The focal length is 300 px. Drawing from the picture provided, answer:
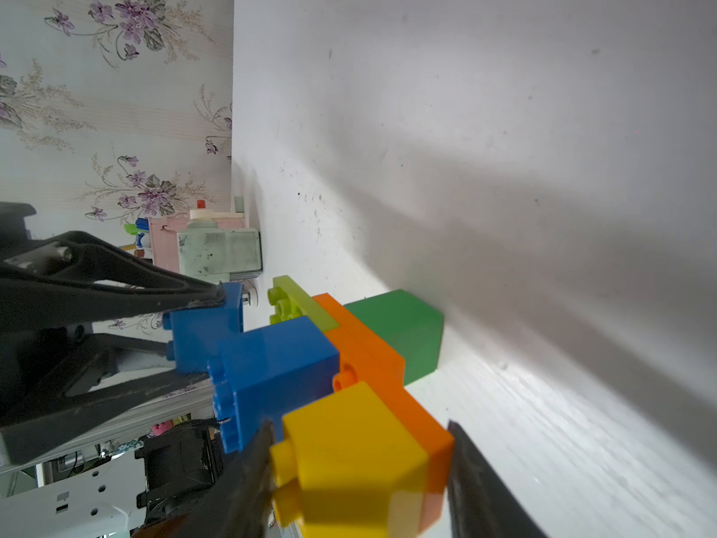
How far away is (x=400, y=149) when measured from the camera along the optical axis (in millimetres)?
158

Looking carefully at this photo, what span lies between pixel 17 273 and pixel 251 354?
0.329ft

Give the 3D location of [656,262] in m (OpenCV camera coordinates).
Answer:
(0.082, -0.002, 0.084)

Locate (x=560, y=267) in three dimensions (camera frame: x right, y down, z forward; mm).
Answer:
(68, -1, 104)

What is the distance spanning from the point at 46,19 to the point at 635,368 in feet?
2.036

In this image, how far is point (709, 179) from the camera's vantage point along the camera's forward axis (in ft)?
0.245

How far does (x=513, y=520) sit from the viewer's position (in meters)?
0.061

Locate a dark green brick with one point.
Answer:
(399, 330)

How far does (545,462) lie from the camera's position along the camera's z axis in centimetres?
11.5

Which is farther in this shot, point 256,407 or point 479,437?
point 479,437

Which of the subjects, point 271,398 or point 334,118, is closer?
point 271,398

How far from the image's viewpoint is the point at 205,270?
35.5 centimetres

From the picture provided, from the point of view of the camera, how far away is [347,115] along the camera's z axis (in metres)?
0.195

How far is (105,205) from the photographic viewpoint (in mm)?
475

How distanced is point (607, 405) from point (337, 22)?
9.12 inches

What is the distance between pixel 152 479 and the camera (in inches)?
13.39

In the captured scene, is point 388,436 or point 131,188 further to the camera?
point 131,188

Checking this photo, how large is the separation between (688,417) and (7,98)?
651 millimetres
